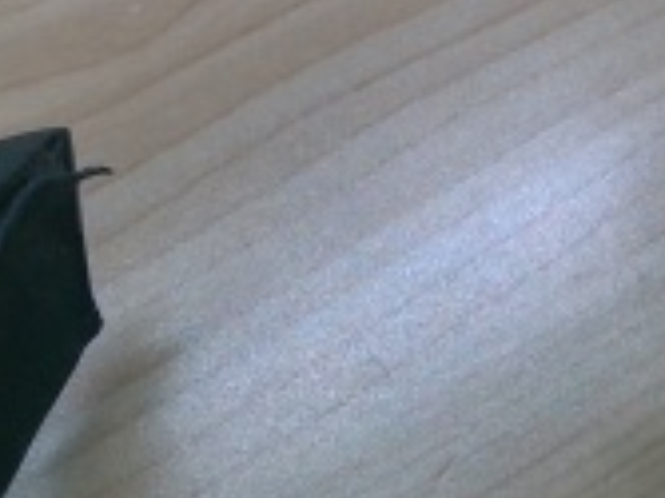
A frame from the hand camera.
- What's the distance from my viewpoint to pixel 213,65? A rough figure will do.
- ~14 centimeters
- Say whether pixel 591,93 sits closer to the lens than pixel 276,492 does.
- no
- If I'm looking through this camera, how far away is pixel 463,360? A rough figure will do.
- ~12 centimeters
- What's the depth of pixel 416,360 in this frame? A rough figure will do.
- ~12 centimeters
